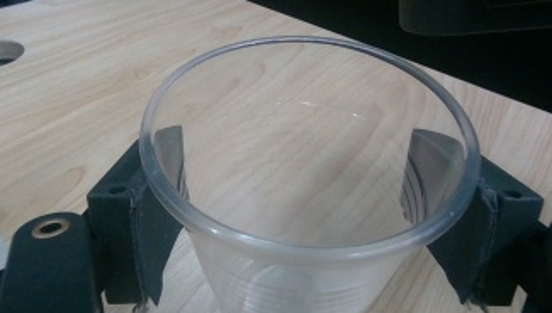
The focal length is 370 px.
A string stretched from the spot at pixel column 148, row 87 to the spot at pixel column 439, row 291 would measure 224mm.
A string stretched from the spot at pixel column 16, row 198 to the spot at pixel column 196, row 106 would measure 145mm.
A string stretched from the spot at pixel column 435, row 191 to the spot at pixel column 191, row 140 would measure 62mm.
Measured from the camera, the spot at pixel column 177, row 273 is 163mm away.
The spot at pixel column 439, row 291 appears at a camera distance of 171mm.
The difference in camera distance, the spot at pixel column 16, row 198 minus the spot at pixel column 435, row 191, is 98mm.
